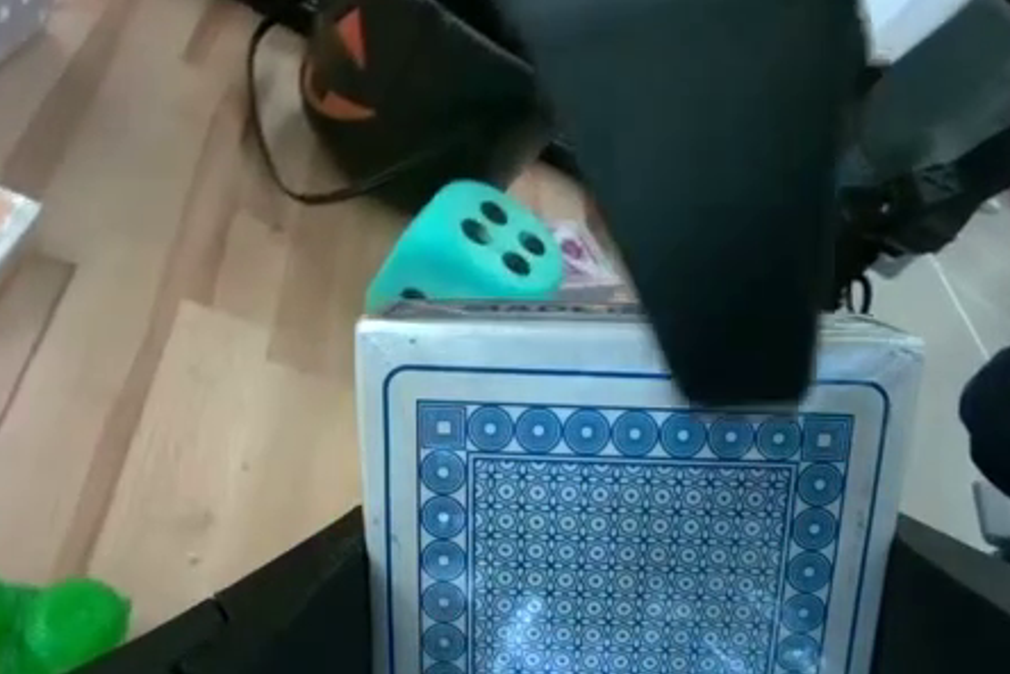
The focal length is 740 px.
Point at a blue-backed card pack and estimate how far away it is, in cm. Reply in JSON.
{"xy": [635, 584], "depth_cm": 9.0}
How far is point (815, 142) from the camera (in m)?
0.06
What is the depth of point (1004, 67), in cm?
224.2
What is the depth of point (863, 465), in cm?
8.6
